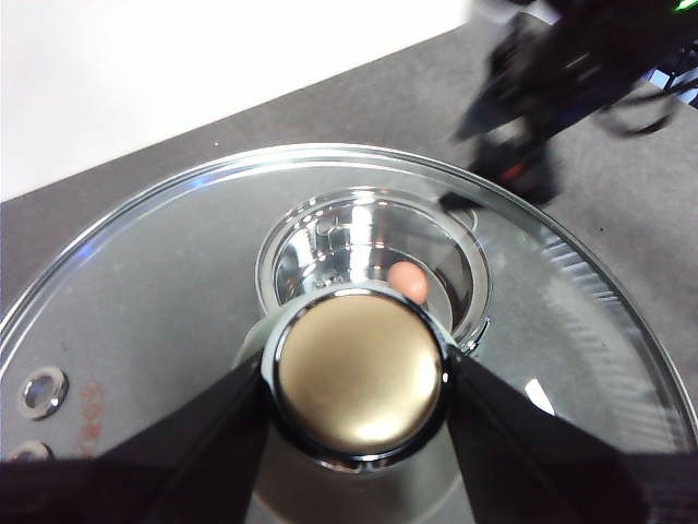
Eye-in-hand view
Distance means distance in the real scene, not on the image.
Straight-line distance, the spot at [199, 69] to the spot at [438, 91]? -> The Euclidean distance from the spot at [199, 69] to the spot at [438, 91] measures 16.6 inches.
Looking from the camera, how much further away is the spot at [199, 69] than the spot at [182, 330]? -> Relative to the spot at [182, 330], the spot at [199, 69] is further back by 8.1 inches.
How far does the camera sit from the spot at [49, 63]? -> From where the picture was taken, the spot at [49, 63] is about 24.4 inches away.
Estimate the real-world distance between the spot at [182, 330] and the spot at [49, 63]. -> Measured in 3D, the distance from the spot at [182, 330] to the spot at [49, 63] is 15.0 inches.
